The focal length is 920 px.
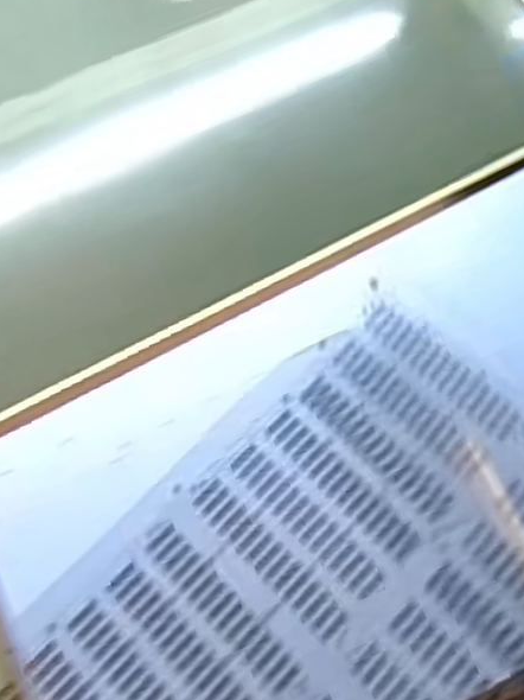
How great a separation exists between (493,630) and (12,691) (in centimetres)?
21.2

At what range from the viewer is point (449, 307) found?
19.88 inches

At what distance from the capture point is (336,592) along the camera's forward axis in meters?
0.425

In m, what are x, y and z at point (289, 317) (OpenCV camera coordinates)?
(0.015, -0.018, 0.506)

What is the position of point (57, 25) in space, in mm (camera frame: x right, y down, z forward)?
(-175, -277, 754)

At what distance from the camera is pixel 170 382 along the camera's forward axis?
0.488 meters

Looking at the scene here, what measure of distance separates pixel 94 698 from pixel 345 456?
0.504ft

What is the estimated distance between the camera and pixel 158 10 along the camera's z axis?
75.6 cm

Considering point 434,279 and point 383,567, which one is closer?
point 383,567

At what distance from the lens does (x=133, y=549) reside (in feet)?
1.430

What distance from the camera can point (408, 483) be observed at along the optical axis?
438 mm

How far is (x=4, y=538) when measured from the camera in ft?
1.447

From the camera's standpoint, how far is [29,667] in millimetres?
420

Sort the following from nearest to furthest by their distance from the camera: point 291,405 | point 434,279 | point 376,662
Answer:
point 376,662 → point 291,405 → point 434,279

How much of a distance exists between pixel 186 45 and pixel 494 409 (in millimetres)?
306

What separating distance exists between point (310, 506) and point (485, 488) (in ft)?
0.264

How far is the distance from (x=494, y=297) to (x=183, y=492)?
0.652ft

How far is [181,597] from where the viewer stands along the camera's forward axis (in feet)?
1.401

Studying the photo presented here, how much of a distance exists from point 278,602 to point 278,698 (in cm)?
3.9

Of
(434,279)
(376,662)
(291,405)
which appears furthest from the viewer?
(434,279)

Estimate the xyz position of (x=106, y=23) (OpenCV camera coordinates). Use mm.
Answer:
(-134, -280, 759)

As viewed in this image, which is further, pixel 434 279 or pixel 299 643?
pixel 434 279

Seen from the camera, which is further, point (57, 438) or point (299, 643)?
point (57, 438)
